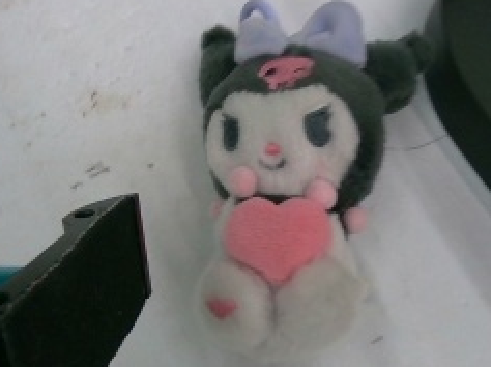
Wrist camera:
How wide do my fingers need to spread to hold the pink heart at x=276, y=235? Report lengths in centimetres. 3 centimetres
